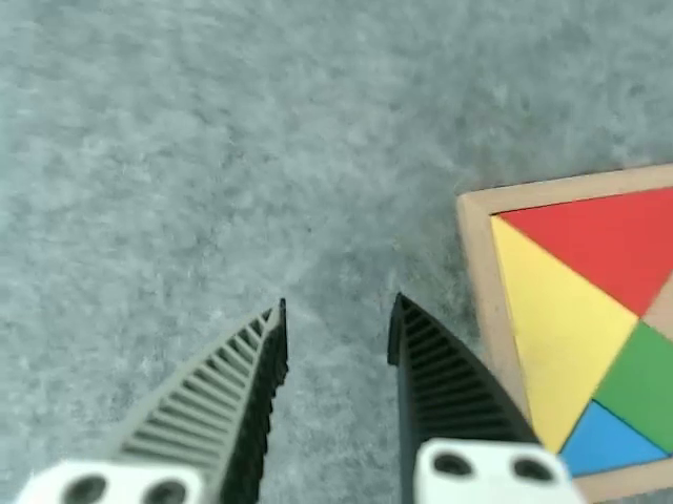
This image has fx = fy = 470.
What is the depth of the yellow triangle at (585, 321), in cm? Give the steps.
Physical size ≈ 4.6 cm
Edge pixels: (515, 336), (630, 312)
Size in pixels = sqrt((630 - 515)^2 + (336 - 312)^2) = 117 px
Depth = focal length * physical size / size in pixels = 470 * 4.6 / 117 = 18.5 cm
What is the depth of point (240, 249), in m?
0.189
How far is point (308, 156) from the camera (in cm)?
19.7
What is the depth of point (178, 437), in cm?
8.1
